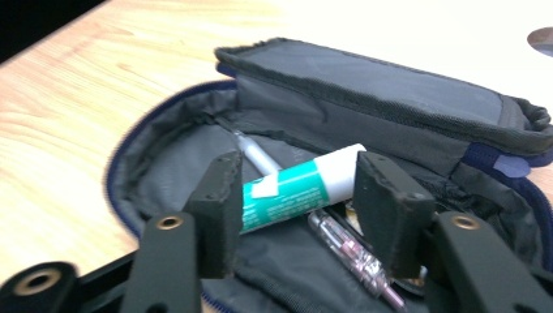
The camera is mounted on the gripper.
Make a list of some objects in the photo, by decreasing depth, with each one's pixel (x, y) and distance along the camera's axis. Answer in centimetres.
1. dark gray pencil case: [474, 148], 13.7 cm
2. clear pen: [365, 268], 13.7 cm

